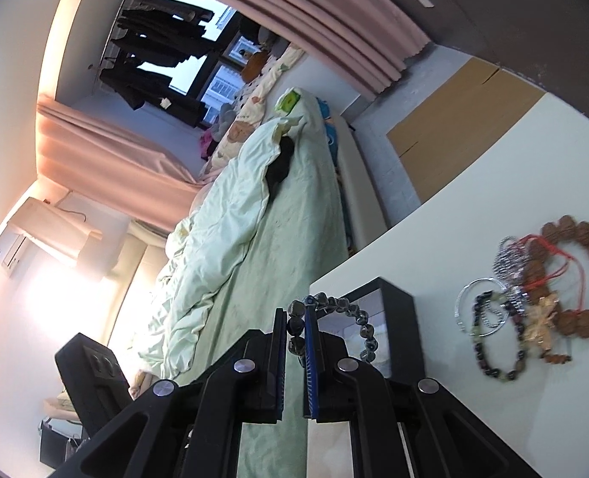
Measured point to point, the box near (394, 317) and the spot at (263, 62) are 2.31 m apart.
Of the box near (394, 317) and the spot at (212, 210), the shallower in depth is the box near (394, 317).
The depth at the spot at (116, 295) is 1.89 m.
The spot at (433, 231) and the spot at (485, 298) sit about 0.10 m from each other.
The distance from the spot at (125, 111) to the spot at (220, 167) is 1.42 m.
Of the spot at (263, 62) and the spot at (485, 298), the one nearer the lens is the spot at (485, 298).
Along the camera's viewing axis, the spot at (125, 111) is 2.08 m out.
The spot at (220, 167) is farther from the camera than the spot at (433, 231) by 1.71 m.
